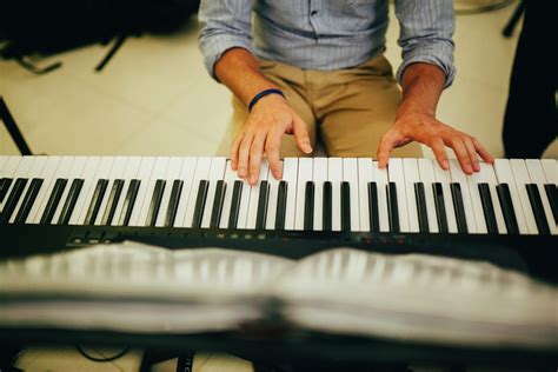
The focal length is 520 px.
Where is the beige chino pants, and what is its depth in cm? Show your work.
Position in the image: (336, 107)
Endpoints: (234, 105), (394, 110)
Size in pixels = √((394 - 234)² + (110 - 105)²) = 160 px
Physical size ≈ 31.9 cm
Distance from the camera = focal length · physical size / size in pixels = 520 · 31.9 / 160 = 103.7 cm
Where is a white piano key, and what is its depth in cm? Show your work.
Position in the image: (523, 192)
Endpoints: (516, 159), (533, 233)
Size in pixels = √((533 - 516)² + (233 - 159)²) = 76 px
Physical size ≈ 10.9 cm
Distance from the camera = focal length · physical size / size in pixels = 520 · 10.9 / 76 = 74.6 cm
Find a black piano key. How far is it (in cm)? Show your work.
Position in the image: (538, 208)
Endpoints: (530, 184), (545, 234)
Size in pixels = √((545 - 530)² + (234 - 184)²) = 52 px
Physical size ≈ 7.2 cm
Distance from the camera = focal length · physical size / size in pixels = 520 · 7.2 / 52 = 72.0 cm
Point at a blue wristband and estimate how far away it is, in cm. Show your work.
Position in the image: (263, 95)
Endpoints: (248, 105), (280, 91)
Size in pixels = √((280 - 248)² + (105 - 91)²) = 35 px
Physical size ≈ 5.9 cm
Distance from the camera = focal length · physical size / size in pixels = 520 · 5.9 / 35 = 87.7 cm
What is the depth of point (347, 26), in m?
0.977
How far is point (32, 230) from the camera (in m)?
0.724
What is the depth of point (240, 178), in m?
0.753
